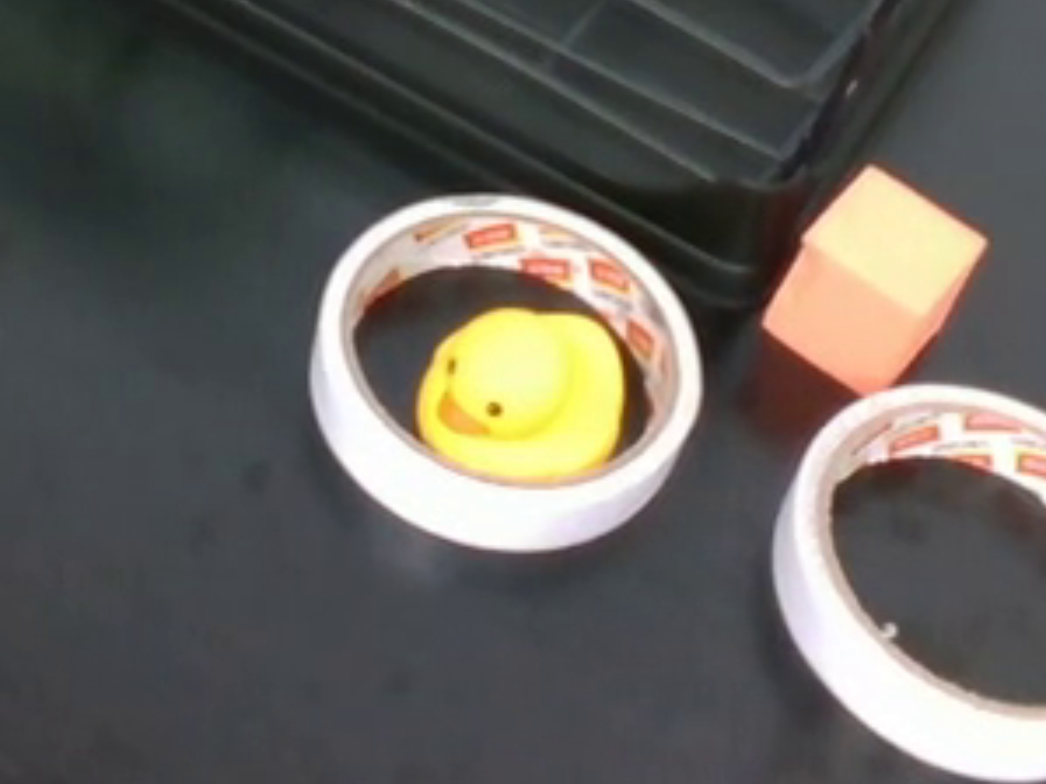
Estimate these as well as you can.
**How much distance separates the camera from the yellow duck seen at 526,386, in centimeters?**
48.1

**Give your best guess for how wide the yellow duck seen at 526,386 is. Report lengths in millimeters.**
48

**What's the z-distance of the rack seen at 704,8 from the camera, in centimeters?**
63.5

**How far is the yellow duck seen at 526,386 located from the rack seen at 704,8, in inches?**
7.4

